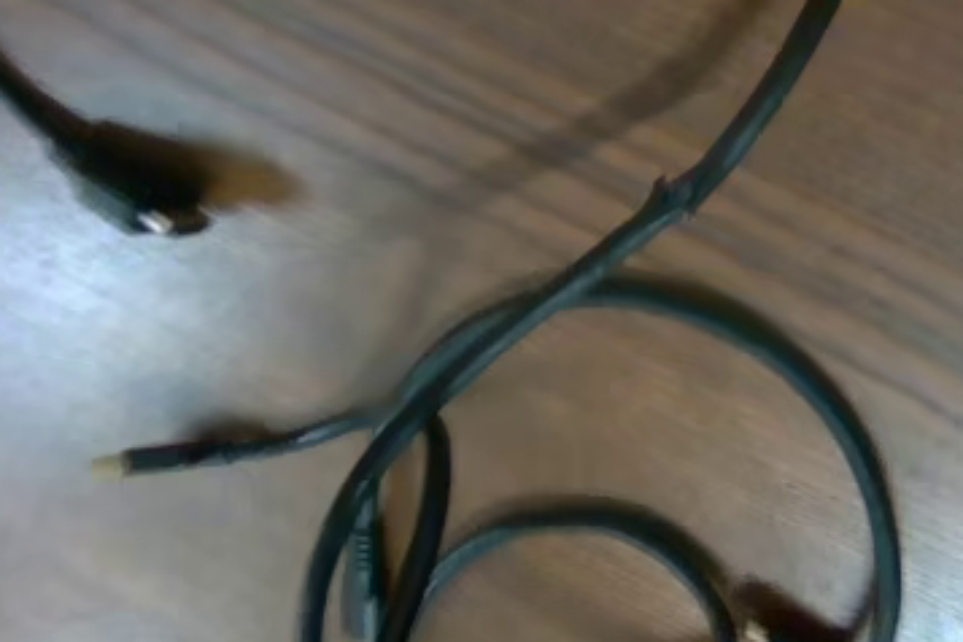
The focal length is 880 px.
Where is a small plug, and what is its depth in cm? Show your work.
Position in the image: (138, 176)
Endpoints: (56, 158), (201, 201)
Size in pixels = √((201 - 56)² + (201 - 158)²) = 151 px
Real size ≈ 3.8 cm
Depth = focal length × real size / size in pixels = 880 × 3.8 / 151 = 22.1 cm
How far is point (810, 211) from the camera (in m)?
0.18
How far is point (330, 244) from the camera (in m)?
0.22
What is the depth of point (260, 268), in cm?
23.2
